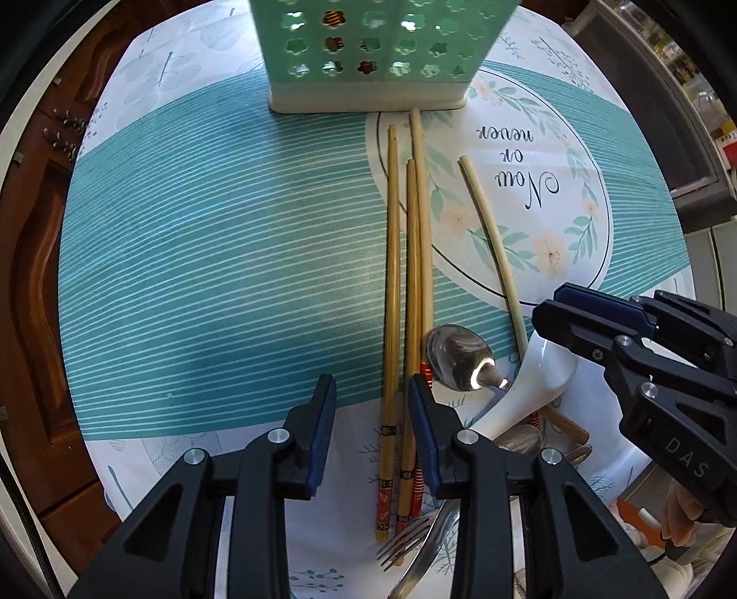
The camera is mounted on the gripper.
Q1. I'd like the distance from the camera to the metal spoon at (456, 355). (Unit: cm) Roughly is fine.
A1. 12

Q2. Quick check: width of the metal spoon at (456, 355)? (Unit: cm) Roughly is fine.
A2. 3

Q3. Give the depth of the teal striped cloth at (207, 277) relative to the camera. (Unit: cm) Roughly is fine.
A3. 13

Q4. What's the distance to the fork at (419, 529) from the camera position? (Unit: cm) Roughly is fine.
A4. 12

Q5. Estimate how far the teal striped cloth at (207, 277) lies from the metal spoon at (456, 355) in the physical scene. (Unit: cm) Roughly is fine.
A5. 13

